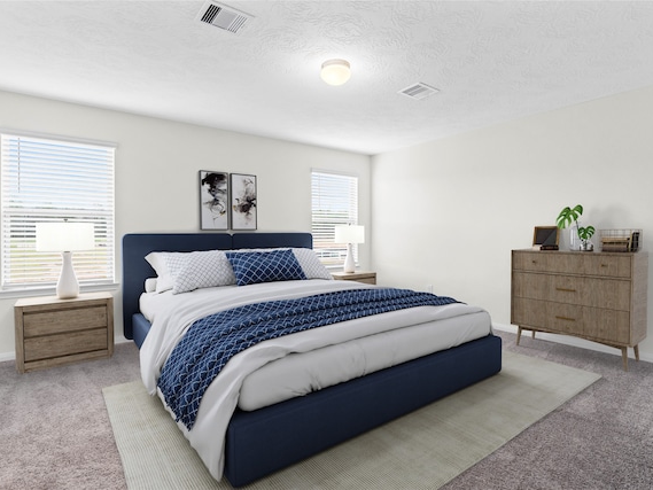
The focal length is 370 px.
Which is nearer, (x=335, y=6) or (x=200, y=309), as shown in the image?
(x=335, y=6)

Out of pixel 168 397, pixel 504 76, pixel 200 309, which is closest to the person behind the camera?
pixel 168 397

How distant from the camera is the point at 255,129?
4467mm

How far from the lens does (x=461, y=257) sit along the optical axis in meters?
4.75

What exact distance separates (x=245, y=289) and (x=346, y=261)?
90.6 inches

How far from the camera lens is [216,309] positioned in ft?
8.19

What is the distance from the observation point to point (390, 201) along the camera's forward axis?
568cm

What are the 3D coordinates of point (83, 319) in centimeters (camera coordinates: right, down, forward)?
(-212, 65, 327)

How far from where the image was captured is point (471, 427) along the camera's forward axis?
2151mm

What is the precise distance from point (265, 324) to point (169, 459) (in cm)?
80

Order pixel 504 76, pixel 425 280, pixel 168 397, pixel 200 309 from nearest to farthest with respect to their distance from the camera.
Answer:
pixel 168 397 → pixel 200 309 → pixel 504 76 → pixel 425 280

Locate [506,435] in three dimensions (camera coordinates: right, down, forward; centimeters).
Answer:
(99, 105, 206)

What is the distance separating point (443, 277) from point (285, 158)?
104 inches

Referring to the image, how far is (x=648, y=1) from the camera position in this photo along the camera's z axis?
207 centimetres

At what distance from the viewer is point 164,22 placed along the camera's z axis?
2.26 meters

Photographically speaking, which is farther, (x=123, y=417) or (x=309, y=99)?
(x=309, y=99)

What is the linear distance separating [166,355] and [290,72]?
2242 millimetres

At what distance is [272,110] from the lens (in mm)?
3845

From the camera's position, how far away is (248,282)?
11.6ft

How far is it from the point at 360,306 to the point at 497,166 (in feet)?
9.41

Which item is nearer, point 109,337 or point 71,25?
point 71,25

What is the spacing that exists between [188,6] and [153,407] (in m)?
2.44

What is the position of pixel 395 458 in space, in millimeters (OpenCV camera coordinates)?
(343, 1061, 1862)
